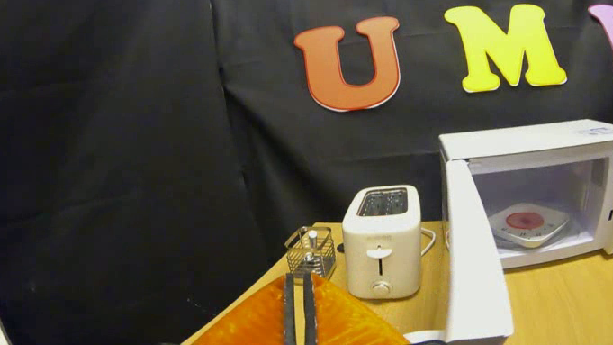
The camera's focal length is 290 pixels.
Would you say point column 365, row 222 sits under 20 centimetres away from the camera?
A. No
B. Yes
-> A
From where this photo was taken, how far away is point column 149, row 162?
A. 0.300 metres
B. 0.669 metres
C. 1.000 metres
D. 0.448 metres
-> B
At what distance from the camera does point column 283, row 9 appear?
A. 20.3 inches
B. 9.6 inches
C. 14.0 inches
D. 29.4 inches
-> D
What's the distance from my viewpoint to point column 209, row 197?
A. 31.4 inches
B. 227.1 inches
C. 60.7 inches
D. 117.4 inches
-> A
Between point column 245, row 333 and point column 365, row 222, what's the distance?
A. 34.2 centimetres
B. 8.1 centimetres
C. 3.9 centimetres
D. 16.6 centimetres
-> A
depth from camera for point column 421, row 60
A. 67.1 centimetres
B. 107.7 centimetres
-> A
